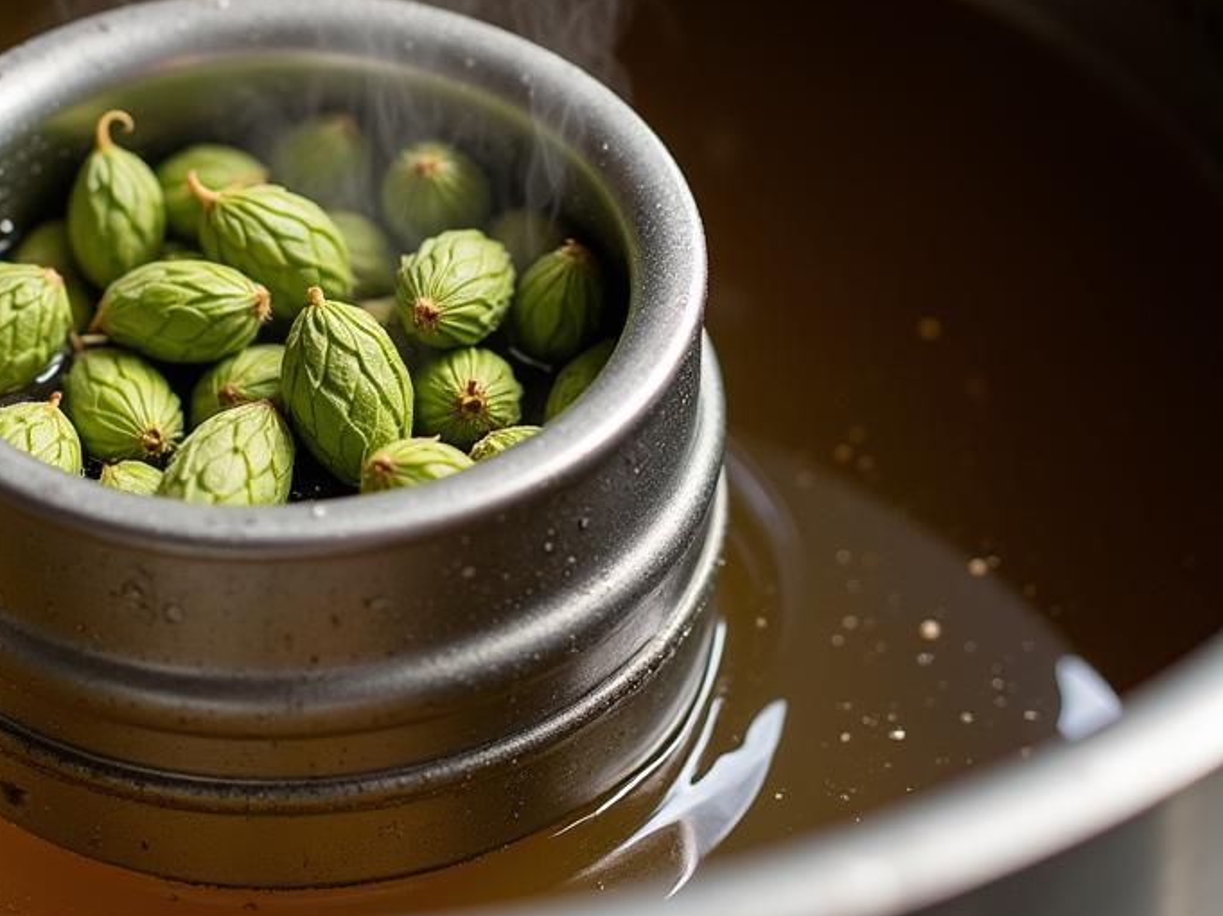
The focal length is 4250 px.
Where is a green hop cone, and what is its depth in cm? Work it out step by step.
Position in the image: (345, 385)
Opposite edges: (318, 290), (360, 478)
Size in pixels = √((360 - 318)² + (478 - 290)²) = 193 px
True size ≈ 2.3 cm
Distance from the camera = focal length · true size / size in pixels = 4250 · 2.3 / 193 = 50.6 cm
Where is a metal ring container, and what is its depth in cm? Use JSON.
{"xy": [315, 600], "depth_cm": 48.1}
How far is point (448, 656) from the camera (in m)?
0.49
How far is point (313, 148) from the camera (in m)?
0.54
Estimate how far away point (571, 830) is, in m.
0.52
